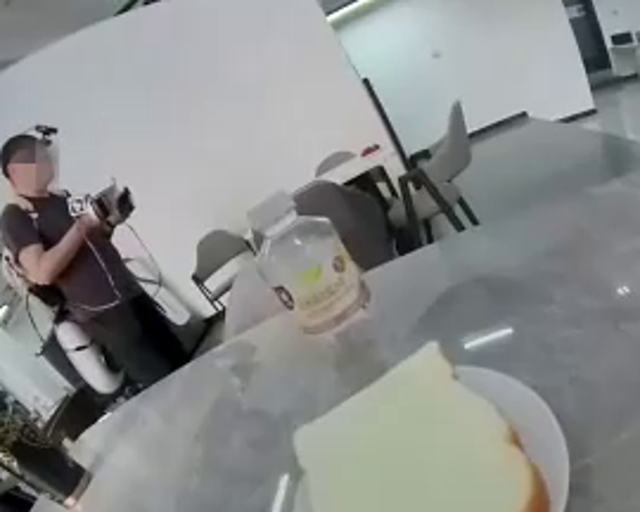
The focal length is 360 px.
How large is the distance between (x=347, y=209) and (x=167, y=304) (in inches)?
106.87

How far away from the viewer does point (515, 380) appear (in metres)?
0.170

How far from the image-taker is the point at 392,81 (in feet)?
15.567

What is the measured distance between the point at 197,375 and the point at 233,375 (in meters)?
0.111

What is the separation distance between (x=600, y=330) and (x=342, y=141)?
259.7cm

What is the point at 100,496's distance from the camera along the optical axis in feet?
1.174

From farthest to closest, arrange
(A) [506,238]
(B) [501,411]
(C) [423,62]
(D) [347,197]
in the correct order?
1. (C) [423,62]
2. (D) [347,197]
3. (A) [506,238]
4. (B) [501,411]

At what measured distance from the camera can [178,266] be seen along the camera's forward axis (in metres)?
3.198

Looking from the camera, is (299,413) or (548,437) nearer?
(548,437)

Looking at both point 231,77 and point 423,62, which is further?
point 423,62

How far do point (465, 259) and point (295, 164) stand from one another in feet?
8.178

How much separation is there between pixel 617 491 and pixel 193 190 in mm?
3131

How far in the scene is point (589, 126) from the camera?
3.464 meters

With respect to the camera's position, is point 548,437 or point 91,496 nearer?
point 548,437

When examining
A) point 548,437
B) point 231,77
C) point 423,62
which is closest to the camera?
point 548,437

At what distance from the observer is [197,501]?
24.4 cm

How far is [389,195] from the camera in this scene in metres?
2.029

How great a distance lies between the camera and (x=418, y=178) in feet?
4.903

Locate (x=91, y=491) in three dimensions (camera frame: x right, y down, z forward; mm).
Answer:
(-329, 288, 387)

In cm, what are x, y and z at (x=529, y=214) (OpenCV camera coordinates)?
(22.9, -5.8, 37.2)

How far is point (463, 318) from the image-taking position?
0.265m

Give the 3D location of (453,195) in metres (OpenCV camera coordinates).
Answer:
(0.592, -0.295, 1.607)

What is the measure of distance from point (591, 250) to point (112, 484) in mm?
581
